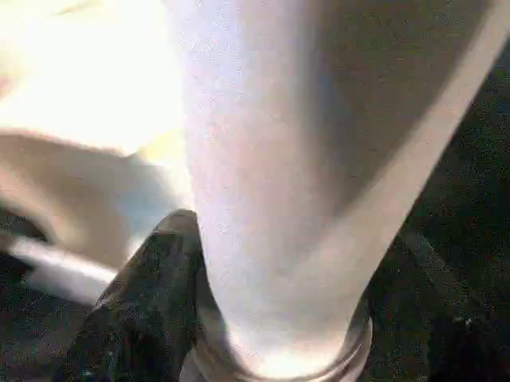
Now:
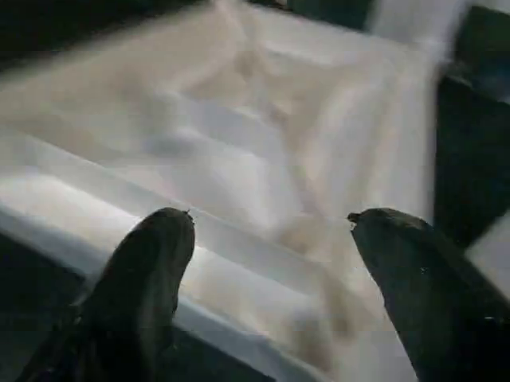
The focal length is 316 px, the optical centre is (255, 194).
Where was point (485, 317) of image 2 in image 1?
on the gripper
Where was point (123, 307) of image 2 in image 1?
on the gripper
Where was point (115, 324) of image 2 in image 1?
on the gripper
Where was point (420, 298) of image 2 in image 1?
on the gripper
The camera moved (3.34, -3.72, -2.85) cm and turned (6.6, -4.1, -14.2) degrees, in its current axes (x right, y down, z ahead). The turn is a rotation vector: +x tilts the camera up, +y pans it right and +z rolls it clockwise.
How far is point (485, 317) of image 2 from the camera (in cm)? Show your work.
Same point in image 1: it moves with the camera, so can't triangulate
Depth by eye ≈ 5.7 cm
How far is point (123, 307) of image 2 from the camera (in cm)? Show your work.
Same point in image 1: it moves with the camera, so can't triangulate
Depth by eye ≈ 6.0 cm
